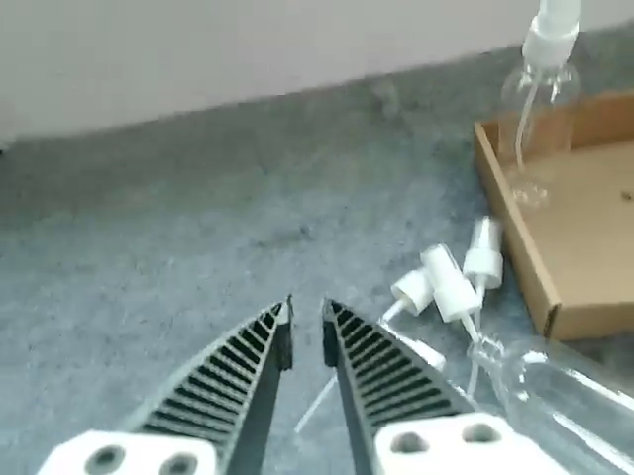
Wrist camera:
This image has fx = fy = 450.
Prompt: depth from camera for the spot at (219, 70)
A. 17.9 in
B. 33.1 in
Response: A

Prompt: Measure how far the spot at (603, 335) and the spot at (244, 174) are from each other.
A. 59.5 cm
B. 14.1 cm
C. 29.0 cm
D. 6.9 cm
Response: C

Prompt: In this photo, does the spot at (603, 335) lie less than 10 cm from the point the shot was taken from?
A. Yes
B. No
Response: B

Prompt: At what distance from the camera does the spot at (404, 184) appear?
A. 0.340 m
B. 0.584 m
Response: A

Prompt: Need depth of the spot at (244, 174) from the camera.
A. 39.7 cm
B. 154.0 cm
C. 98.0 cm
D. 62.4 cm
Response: A

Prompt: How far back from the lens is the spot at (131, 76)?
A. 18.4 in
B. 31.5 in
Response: A

